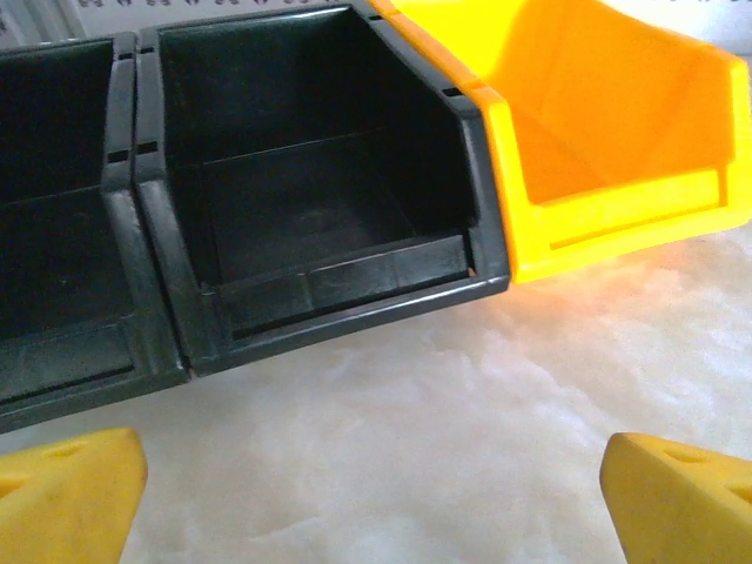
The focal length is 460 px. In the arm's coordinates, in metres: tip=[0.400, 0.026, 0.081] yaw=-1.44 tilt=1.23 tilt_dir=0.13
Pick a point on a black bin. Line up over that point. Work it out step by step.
Black bin: pixel (316, 201)
Going straight down, the gripper lands at: (370, 551)
Error right in the picture ~ -0.031 m
Error up in the picture ~ 0.171 m
Picture right, in the arm's axes = (cos(yaw), sin(yaw)) = (cos(-1.44), sin(-1.44)) = (0.130, -0.991)
Picture up, in the arm's axes = (-sin(yaw), cos(yaw)) = (0.991, 0.130)
Move = error right * picture right + error up * picture up = -0.031 * (0.130, -0.991) + 0.171 * (0.991, 0.130) = (0.165, 0.053) m
New position = tip + move = (0.400, 0.026) + (0.165, 0.053) = (0.565, 0.079) m
Length of the move = sqrt(0.165**2 + 0.053**2) = 0.173 m
Already lined up (within 0.02 m)? 0.173 >= 0.02, so no
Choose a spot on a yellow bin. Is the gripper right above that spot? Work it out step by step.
Yellow bin: pixel (610, 153)
Going straight down, the gripper lands at: (370, 551)
Error right in the picture ~ 0.133 m
Error up in the picture ~ 0.194 m
Picture right, in the arm's axes = (cos(yaw), sin(yaw)) = (cos(-1.44), sin(-1.44)) = (0.130, -0.991)
Picture up, in the arm's axes = (-sin(yaw), cos(yaw)) = (0.991, 0.130)
Move = error right * picture right + error up * picture up = 0.133 * (0.130, -0.991) + 0.194 * (0.991, 0.130) = (0.210, -0.107) m
New position = tip + move = (0.400, 0.026) + (0.210, -0.107) = (0.610, -0.081) m
Length of the move = sqrt(0.210**2 + (-0.107)**2) = 0.236 m
Lined up (within 0.02 m)? 0.236 >= 0.02, so no
